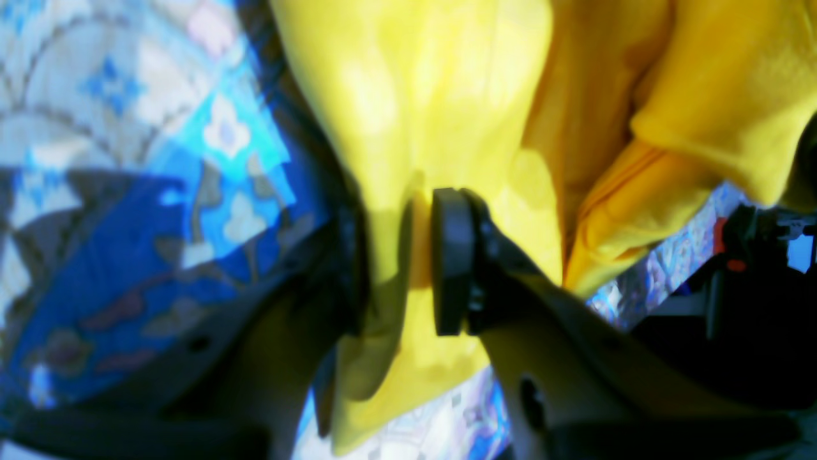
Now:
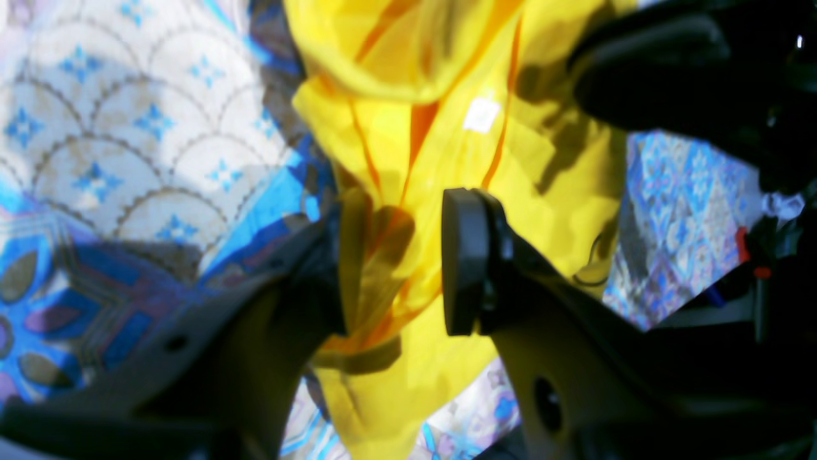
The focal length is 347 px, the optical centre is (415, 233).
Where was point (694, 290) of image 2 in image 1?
[672, 287]
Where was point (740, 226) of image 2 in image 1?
[719, 217]
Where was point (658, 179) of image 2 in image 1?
hidden
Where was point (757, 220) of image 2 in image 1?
[734, 209]
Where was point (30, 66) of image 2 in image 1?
out of view
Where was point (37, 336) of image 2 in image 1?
out of view
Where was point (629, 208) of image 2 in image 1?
hidden
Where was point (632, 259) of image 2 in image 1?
hidden
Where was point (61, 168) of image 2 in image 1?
out of view
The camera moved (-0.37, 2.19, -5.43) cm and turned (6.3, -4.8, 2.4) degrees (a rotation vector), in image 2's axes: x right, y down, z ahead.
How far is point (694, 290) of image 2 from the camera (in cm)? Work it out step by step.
Same point in image 1: (672, 287)
Lens distortion: small
Corrected for the turn = (672, 287) rotated by (-6.3, 4.8, -2.4) degrees = (730, 320)
Disparity in x = 730 - 694 = 36 px
Pixels from centre = 730 - 415 = 315 px
Depth = (focal length · move right - pixels from centre · move ahead) / disparity = (347 · (-0.37) - 315 · (-5.43)) / 36 = (-128.39 - (-1710.45)) / 36 = 1582.06 / 36 = 43.9 cm
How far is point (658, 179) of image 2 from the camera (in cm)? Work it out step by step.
Same point in image 1: hidden, so can't triangulate
Depth ≈ 36.4 cm
